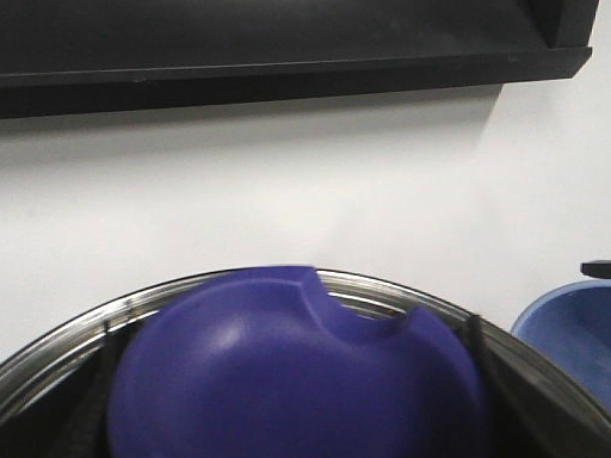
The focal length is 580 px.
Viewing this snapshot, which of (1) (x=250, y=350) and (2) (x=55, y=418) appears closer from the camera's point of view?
(2) (x=55, y=418)

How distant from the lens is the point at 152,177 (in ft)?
1.287

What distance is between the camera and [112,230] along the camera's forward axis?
15.56 inches

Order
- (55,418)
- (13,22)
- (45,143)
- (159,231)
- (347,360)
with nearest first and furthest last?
(55,418)
(347,360)
(13,22)
(45,143)
(159,231)

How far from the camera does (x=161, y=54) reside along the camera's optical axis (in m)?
0.309

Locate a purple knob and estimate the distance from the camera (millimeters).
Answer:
[298, 403], 94 millimeters

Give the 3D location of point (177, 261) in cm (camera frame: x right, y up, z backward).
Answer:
(-9.3, -2.4, -42.5)

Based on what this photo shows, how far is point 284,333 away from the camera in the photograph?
100 mm

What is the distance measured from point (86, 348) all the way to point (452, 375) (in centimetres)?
7.7

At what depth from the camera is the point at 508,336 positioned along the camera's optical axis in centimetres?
15.6

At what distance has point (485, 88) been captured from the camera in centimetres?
48.0

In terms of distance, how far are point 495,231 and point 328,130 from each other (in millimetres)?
210

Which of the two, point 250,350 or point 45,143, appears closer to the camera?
point 250,350

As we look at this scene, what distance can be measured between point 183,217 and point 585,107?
0.376 m

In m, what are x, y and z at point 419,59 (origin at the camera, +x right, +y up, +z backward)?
(0.073, 0.109, -0.371)

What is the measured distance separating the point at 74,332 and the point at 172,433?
6.6 centimetres

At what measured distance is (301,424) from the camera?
3.65 inches

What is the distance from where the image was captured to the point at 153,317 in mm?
97
